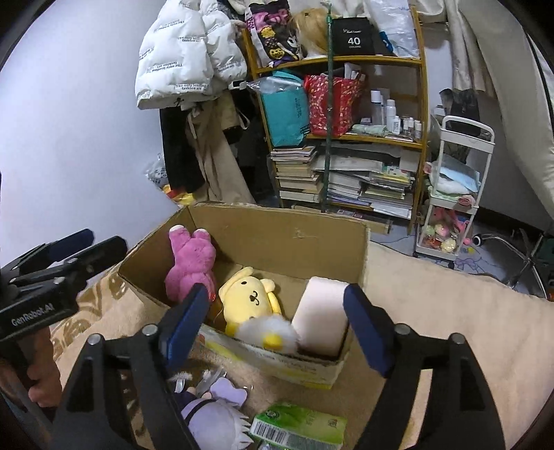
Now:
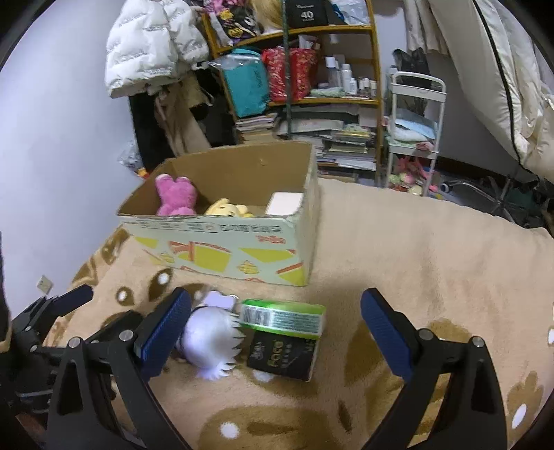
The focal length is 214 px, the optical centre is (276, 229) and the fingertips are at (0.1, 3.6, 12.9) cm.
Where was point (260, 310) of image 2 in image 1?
[274, 429]
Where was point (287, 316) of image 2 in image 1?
[303, 440]
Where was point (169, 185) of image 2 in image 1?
[183, 242]
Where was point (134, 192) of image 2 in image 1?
[142, 244]
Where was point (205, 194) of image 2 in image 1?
[226, 251]
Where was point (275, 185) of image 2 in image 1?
[313, 263]
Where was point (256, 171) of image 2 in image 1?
[291, 243]
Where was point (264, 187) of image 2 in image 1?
[299, 262]
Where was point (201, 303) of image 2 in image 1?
[209, 390]
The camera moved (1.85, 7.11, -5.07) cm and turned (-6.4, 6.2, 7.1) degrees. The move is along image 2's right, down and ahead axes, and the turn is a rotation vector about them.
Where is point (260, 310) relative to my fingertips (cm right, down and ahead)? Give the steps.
In image 1: (274, 429)
Lens distortion: too large to triangulate
Depth by eye ~ 18.0 cm
Right of the camera ~ -1.4 cm
Down from the camera ~ 7.2 cm
From the fingertips = (right, down, depth) - fingertips = (-1.4, 7.2, 18.0) - (0.1, 3.6, 12.9) = (-1.5, 3.6, 5.1) cm
Between the fingers? no
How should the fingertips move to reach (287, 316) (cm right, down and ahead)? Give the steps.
In image 1: (303, 440)
Lens distortion: too large to triangulate
Depth by eye ~ 17.1 cm
Right of the camera ~ 0.9 cm
Down from the camera ~ 7.4 cm
From the fingertips = (right, down, depth) - fingertips = (0.9, 7.4, 17.1) - (0.1, 3.6, 12.9) = (0.8, 3.8, 4.2) cm
Between the fingers? no
